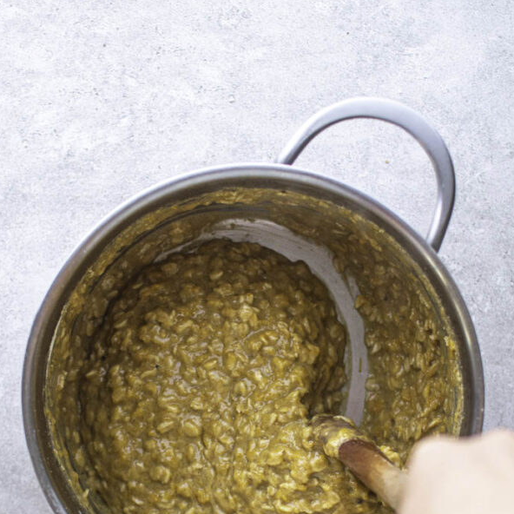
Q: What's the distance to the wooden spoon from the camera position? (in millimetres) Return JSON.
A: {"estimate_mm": 474}
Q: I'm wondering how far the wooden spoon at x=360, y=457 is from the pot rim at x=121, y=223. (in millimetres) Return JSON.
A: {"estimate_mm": 148}
